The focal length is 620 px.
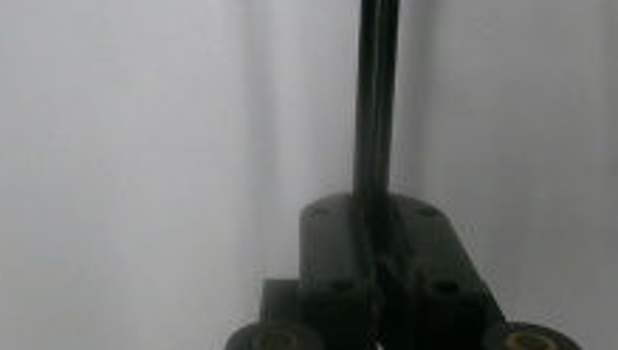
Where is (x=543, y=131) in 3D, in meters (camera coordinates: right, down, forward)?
(0.054, -0.010, 0.144)

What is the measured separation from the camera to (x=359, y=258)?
81 millimetres

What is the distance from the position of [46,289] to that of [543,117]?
0.399ft

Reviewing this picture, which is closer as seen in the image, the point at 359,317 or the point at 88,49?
the point at 359,317

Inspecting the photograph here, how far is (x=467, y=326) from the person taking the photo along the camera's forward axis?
0.238ft

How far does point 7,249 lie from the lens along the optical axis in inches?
5.43

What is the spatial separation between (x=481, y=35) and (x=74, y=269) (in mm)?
106

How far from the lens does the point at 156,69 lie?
135 millimetres

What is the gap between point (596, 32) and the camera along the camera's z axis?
0.14 meters

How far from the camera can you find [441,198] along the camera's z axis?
0.14 meters

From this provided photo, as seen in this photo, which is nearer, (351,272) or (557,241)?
(351,272)

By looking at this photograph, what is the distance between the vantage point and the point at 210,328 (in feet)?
0.47

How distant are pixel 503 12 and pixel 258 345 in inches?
4.02

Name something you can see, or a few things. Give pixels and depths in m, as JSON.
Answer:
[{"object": "thin black stick", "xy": [379, 38], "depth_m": 0.081}]

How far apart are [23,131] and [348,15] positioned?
7.5 cm

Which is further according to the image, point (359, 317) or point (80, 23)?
point (80, 23)

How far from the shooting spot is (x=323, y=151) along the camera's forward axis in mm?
140

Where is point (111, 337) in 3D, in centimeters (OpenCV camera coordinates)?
(-4.7, 3.8, 14.2)
